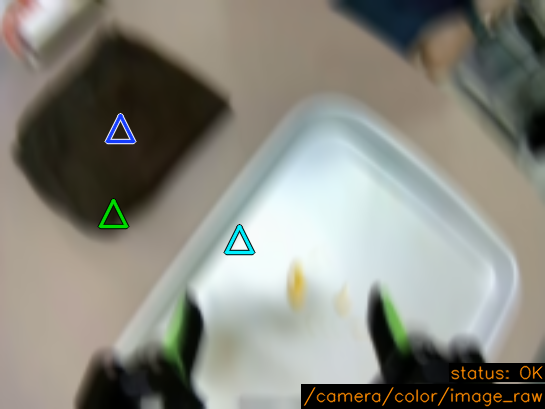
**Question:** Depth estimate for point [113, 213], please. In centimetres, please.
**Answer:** 22.1 centimeters

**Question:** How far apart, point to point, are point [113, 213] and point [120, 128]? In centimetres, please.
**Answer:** 7.7 centimeters

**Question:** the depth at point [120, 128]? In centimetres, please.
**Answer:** 24.1 centimeters

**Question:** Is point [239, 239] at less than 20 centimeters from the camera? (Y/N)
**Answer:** N

